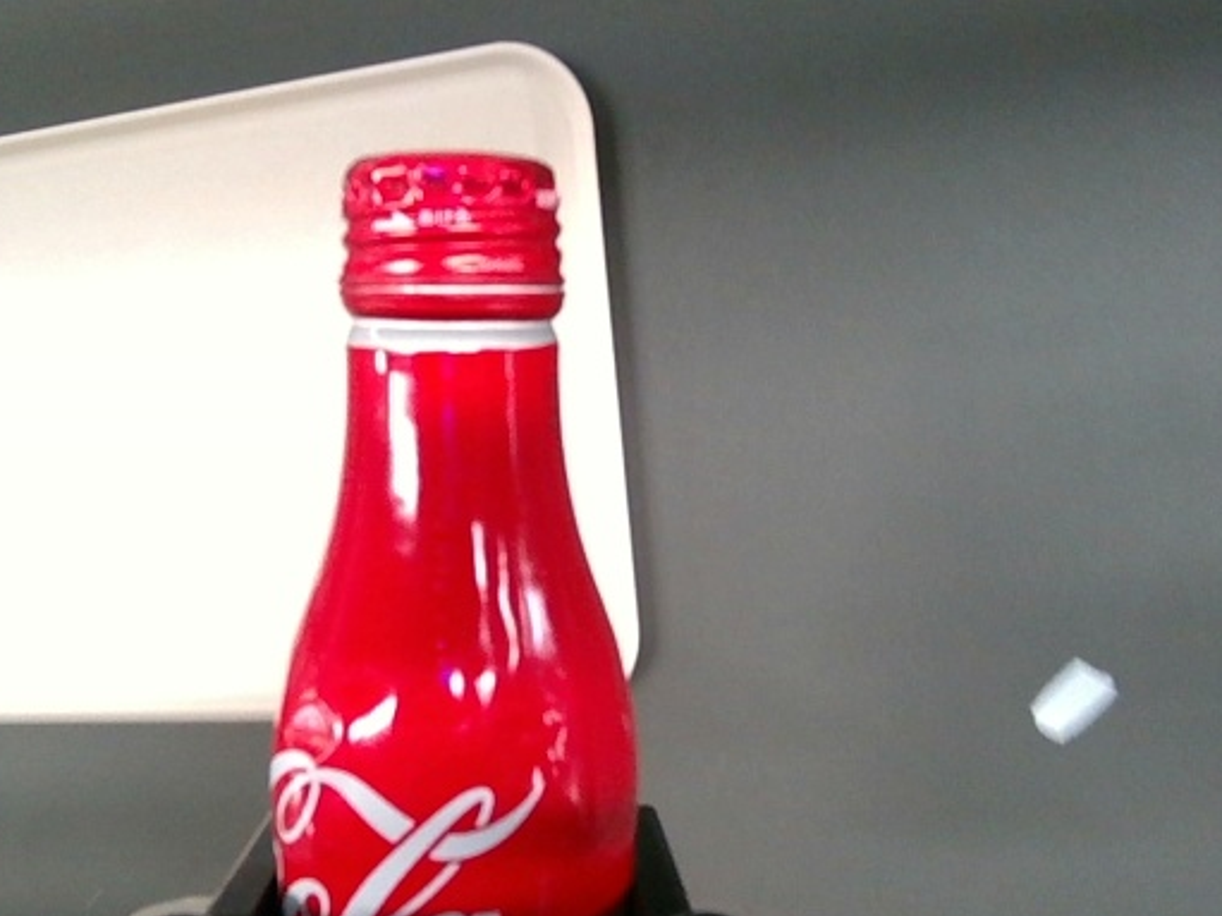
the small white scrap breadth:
0.9 in
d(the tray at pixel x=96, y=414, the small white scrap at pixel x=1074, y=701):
16.9 in
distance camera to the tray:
16.4 in
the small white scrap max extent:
1.3 in
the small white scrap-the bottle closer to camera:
The bottle
